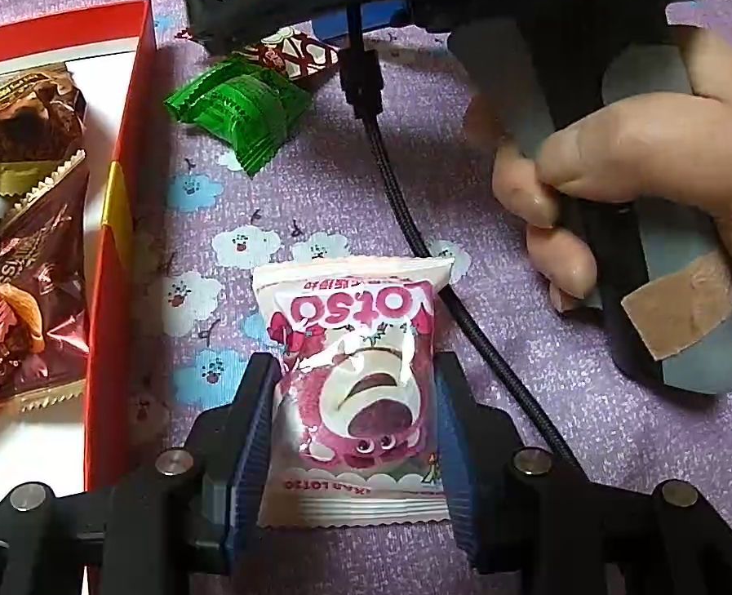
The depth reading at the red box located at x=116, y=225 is 0.13 m.
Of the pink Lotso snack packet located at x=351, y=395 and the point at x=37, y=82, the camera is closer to the pink Lotso snack packet located at x=351, y=395.
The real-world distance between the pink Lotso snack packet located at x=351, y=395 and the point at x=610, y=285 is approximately 0.07 m.
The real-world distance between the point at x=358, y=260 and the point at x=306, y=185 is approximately 0.06 m.
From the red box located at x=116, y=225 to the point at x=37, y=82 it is 0.08 m.
